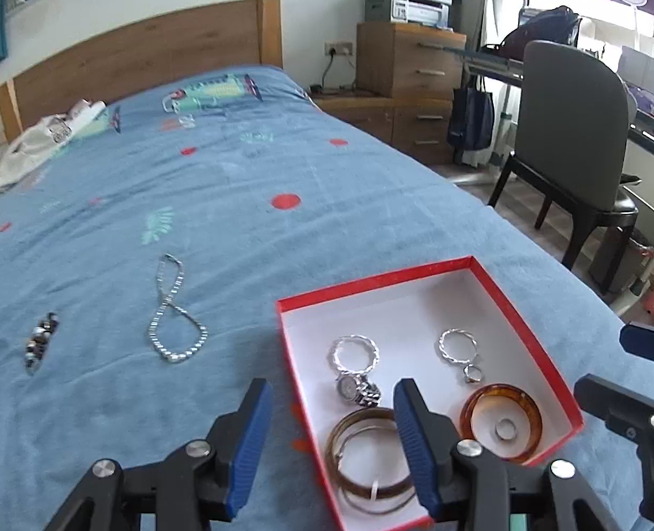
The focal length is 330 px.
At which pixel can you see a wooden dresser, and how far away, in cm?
(407,63), 140.4 cm

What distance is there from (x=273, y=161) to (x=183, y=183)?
17.9cm

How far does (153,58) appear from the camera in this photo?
1.197m

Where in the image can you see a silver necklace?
(173, 314)

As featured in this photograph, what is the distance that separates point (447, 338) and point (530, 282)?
6.04 inches

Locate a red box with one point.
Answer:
(383, 316)

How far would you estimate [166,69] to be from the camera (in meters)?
1.261

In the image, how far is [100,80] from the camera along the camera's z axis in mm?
1132

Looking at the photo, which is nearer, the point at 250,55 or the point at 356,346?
the point at 356,346

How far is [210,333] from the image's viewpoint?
0.294 m

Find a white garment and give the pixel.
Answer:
[44,143]

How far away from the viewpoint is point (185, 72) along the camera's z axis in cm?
131.4

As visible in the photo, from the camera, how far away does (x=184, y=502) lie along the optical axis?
0.169ft

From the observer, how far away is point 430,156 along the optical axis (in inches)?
70.73

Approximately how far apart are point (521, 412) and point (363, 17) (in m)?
2.034

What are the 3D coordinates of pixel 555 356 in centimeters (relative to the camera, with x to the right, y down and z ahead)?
(22.6, 8.5, 25.9)

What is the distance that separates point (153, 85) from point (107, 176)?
3.251 ft

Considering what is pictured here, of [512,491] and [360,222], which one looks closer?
[512,491]

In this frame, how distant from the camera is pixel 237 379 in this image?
0.256 metres

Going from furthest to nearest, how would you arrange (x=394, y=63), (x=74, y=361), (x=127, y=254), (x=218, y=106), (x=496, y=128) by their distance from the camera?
(x=496, y=128), (x=394, y=63), (x=218, y=106), (x=127, y=254), (x=74, y=361)

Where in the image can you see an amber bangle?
(470, 415)

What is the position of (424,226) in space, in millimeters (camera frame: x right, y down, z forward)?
(129, -54, 425)

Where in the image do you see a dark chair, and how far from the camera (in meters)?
(574, 117), 0.659 meters
